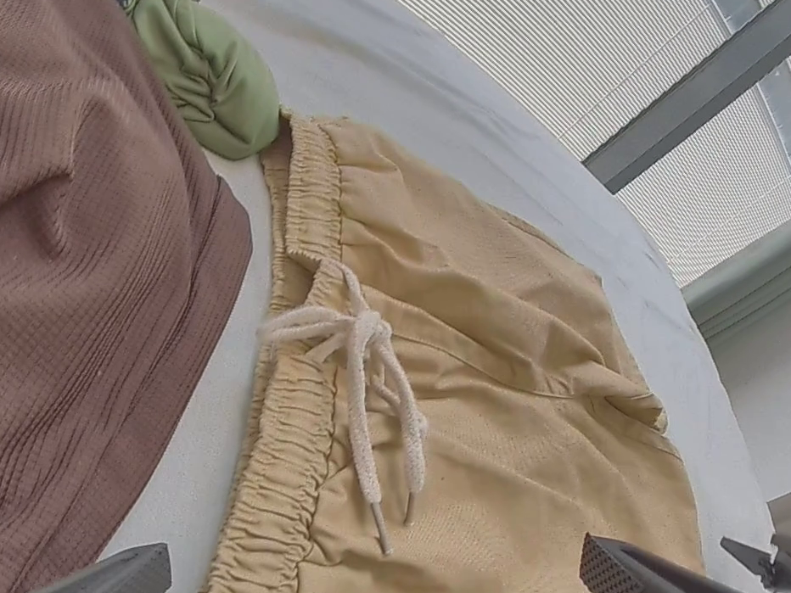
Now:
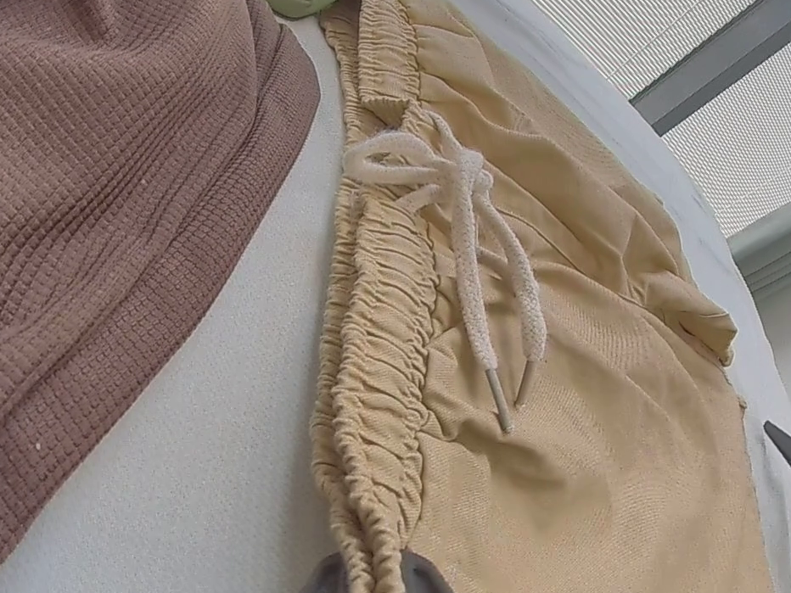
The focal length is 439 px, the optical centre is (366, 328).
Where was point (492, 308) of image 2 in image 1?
[382, 447]
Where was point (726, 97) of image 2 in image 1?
[677, 154]
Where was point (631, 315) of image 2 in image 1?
[544, 416]
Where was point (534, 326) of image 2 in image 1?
[415, 463]
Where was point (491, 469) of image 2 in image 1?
[374, 583]
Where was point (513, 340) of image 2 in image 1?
[399, 472]
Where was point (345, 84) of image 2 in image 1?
[275, 232]
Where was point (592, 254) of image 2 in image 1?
[506, 363]
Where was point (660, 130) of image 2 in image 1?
[616, 186]
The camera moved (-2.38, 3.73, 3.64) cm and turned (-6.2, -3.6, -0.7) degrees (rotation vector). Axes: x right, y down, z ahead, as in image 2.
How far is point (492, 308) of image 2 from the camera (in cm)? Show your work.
Match in image 1: (382, 447)
Lens distortion: small
With the camera's turn undone = (382, 447) rotated by (6.2, 3.6, 0.7) degrees = (408, 398)
Parallax in y = 398 - 308 = 90 px
Pixels from centre = 398 - 328 = 70 px
Depth = (focal length * move down - pixels from centre * move ahead) / parallax = (439 * 3.73 - 70 * 3.64) / 90 = (1637.47 - 254.8) / 90 = 1382.67 / 90 = 15.4 cm
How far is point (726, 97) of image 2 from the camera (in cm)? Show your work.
Match in image 1: (677, 154)
Lens distortion: too large to triangulate
Depth by eye ≈ 105.2 cm
